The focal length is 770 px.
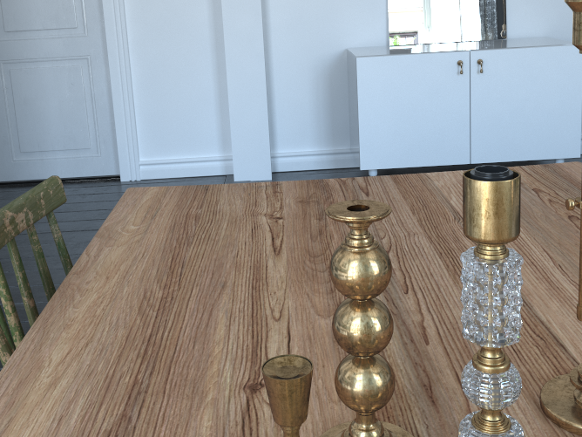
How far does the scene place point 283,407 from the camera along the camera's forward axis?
2.05 feet

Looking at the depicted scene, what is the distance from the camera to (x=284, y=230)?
1.39 metres

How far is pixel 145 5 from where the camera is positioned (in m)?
4.41

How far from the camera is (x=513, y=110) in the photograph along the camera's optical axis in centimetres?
409

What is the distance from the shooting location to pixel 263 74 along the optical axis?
4.35m

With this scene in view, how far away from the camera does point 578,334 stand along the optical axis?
0.95m

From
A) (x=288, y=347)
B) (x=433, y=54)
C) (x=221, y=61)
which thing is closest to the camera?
(x=288, y=347)

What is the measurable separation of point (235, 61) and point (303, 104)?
527 millimetres

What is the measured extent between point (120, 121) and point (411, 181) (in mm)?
3237

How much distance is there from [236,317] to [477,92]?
329 centimetres

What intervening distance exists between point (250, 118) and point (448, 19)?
51.3 inches

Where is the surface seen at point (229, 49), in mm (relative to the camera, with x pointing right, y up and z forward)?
(-351, 963, 4306)

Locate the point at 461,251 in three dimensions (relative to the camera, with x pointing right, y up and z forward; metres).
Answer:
(0.27, -0.05, 1.24)

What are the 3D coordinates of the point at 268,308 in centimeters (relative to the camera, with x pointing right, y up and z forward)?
(-3, -12, 107)

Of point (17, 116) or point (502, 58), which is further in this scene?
point (17, 116)

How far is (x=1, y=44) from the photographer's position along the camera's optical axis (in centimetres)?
451

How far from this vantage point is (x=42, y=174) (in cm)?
475

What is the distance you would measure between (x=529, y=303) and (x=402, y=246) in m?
0.28

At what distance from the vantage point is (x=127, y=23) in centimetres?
444

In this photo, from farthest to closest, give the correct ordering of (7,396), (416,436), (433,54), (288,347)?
(433,54), (288,347), (7,396), (416,436)

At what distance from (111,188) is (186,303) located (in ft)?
11.7

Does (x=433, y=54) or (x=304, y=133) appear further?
(x=304, y=133)

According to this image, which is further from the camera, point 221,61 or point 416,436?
point 221,61
